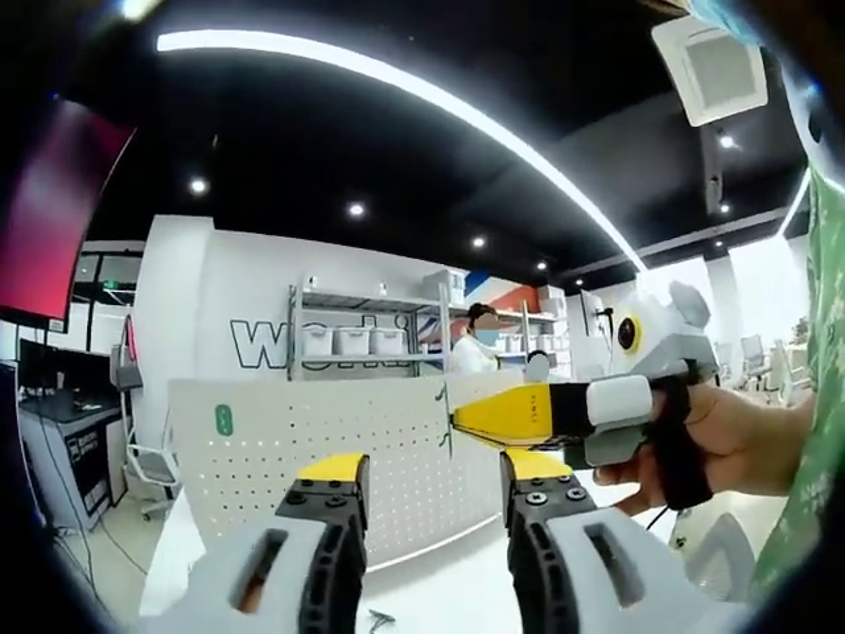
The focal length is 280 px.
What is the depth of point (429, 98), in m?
1.178
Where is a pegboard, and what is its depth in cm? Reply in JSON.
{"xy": [429, 494], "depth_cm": 45.8}
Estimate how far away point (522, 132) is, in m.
1.933
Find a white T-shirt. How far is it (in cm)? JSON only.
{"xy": [470, 357], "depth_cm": 182.6}
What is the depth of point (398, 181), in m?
2.610
